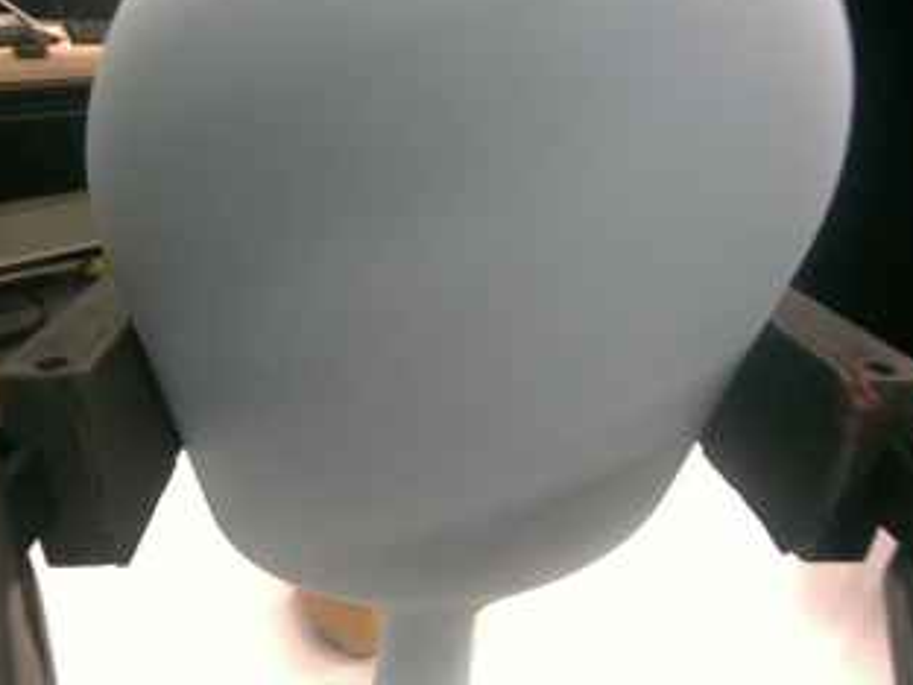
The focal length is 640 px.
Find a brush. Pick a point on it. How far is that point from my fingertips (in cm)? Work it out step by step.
Where the fingertips would meet: at (435, 306), depth ≈ 10.8 cm
Brush: at (460, 276), depth ≈ 6.1 cm
Forward = object depth − fingertip depth = 6.1 − 10.8 = -4.7 cm
Right of the fingertips ≈ 0.0 cm
Down from the fingertips ≈ -0.1 cm
Distance = √(forward² + right² + down²) = √((-4.7)² + 0.0² + (-0.1)²) = 4.7 cm
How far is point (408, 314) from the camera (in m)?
0.063
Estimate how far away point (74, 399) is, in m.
0.071
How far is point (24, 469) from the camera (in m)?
0.070
